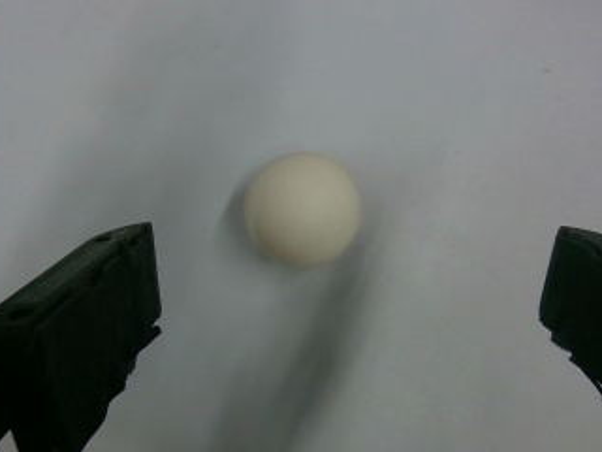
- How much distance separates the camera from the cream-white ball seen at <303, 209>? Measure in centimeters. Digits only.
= 12.4
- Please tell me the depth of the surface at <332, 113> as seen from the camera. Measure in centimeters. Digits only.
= 16.6
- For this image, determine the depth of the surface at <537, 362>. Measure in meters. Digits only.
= 0.156
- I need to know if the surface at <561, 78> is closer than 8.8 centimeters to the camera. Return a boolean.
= false
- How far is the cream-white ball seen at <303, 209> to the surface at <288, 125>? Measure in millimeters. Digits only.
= 55
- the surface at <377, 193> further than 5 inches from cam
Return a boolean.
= true
